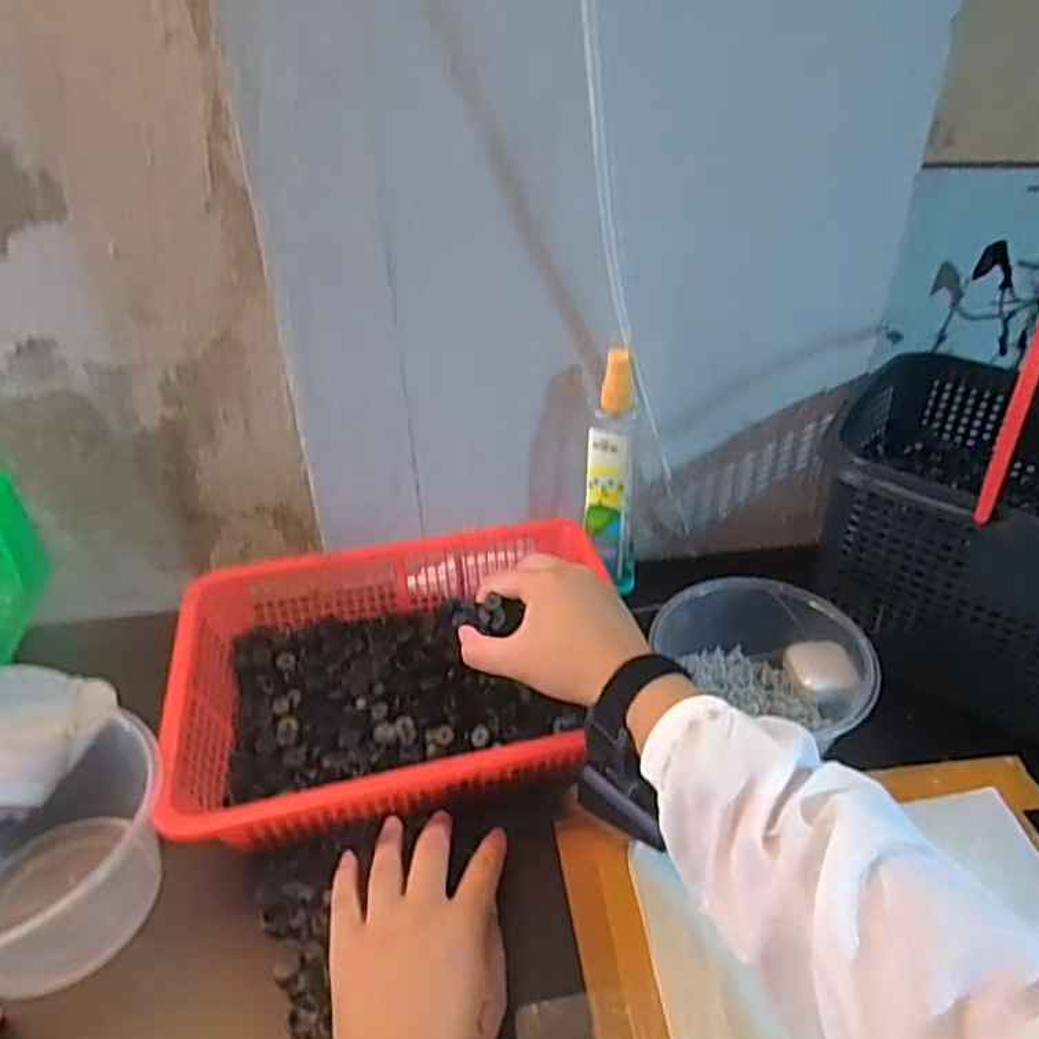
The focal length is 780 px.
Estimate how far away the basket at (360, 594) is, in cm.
55.4
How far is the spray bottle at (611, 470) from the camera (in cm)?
62.6
